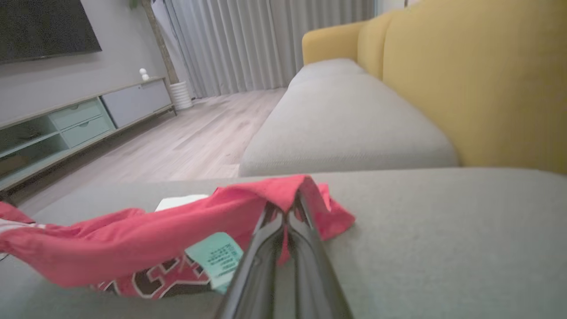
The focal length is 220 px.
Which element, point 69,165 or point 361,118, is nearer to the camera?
point 361,118

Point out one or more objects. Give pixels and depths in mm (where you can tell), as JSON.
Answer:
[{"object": "garment", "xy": [111, 239]}, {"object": "pale green label", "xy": [215, 257]}, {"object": "yellow backrest", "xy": [465, 75], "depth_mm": 499}]

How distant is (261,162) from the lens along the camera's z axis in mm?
580

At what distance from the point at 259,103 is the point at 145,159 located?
4.891 feet

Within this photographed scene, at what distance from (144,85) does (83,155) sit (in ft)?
3.165

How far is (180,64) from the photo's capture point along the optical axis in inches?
137.39

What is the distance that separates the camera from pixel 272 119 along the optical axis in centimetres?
81.5

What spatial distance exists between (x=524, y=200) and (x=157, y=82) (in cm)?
319.0

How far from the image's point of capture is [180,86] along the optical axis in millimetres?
3032

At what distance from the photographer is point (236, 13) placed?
122.38 inches

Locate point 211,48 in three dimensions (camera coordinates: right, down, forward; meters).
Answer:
(-1.148, -2.046, 3.435)

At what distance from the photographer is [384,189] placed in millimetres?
332

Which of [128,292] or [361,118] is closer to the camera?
[128,292]

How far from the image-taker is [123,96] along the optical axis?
214.1cm

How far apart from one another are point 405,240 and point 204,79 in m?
4.155

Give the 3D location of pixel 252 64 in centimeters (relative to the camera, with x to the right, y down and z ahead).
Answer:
(-49.4, -178.7, 341.9)

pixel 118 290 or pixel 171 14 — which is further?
pixel 171 14

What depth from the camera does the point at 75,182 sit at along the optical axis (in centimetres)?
155.3
